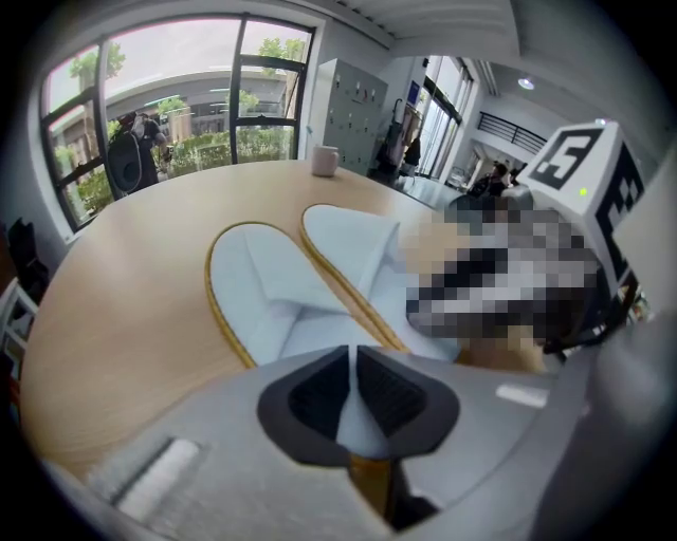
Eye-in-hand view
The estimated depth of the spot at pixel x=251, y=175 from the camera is 40.7 centimeters.
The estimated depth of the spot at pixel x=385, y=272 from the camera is 18.3 centimeters.
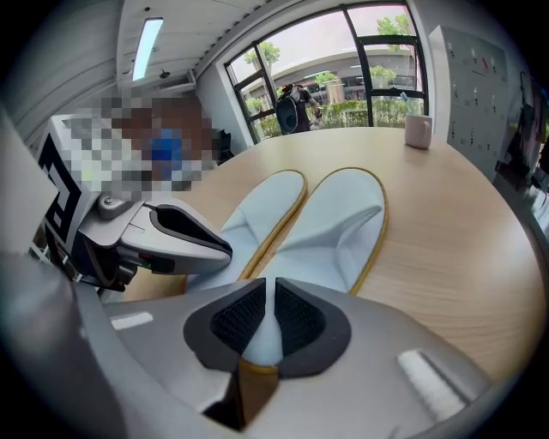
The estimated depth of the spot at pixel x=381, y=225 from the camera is 12.0 centimeters.
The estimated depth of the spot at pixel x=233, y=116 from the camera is 254.2 centimeters.
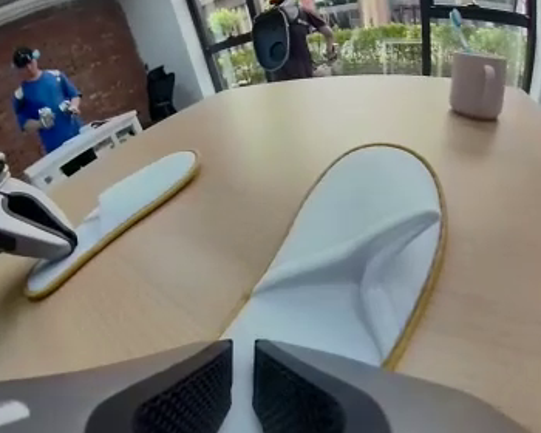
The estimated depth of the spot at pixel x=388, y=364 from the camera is 10.5 centimeters.
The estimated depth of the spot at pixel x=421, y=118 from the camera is 30.0 centimeters.
